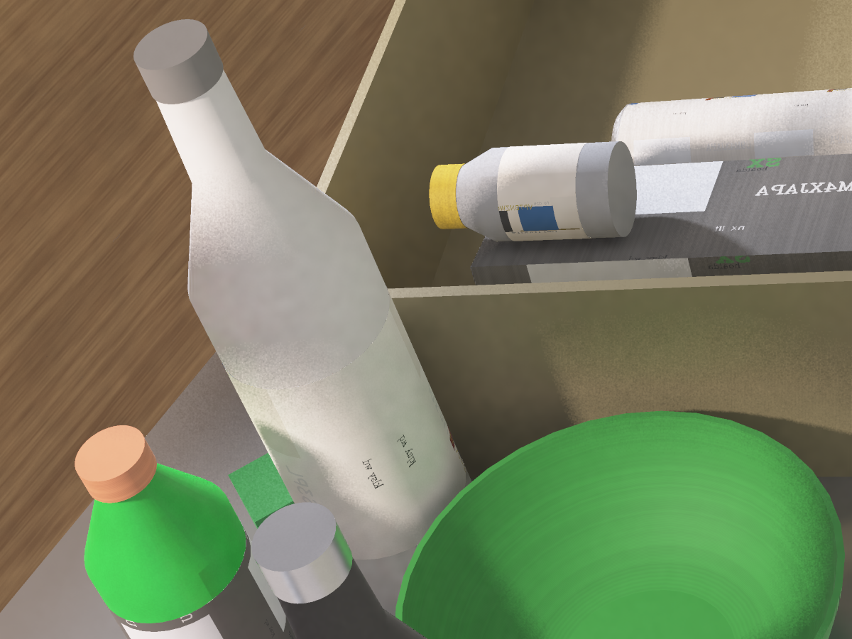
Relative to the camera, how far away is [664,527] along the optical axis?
1.040 metres

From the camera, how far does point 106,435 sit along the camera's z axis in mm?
960

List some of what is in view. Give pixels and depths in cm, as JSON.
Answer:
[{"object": "bottle", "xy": [539, 192], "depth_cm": 106.8}]

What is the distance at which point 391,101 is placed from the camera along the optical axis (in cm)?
118.4

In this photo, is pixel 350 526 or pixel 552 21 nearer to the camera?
pixel 350 526

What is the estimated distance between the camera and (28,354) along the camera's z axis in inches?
55.93

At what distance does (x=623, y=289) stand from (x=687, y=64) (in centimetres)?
32.0

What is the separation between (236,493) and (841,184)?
0.328 m

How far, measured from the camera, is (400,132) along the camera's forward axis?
1.193 m

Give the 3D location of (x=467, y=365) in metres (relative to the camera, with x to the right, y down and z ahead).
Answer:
(0.019, 0.020, 1.062)

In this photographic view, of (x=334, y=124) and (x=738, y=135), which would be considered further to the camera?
(x=334, y=124)

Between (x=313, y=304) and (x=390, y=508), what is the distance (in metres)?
0.119

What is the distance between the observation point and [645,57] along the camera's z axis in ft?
4.282

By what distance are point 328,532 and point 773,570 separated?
10.98 inches

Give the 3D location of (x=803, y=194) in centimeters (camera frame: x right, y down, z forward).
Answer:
(17.0, -5.6, 107.3)

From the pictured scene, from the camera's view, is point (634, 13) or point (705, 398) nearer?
point (705, 398)

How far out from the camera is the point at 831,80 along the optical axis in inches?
48.93

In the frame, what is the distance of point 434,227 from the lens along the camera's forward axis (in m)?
1.230
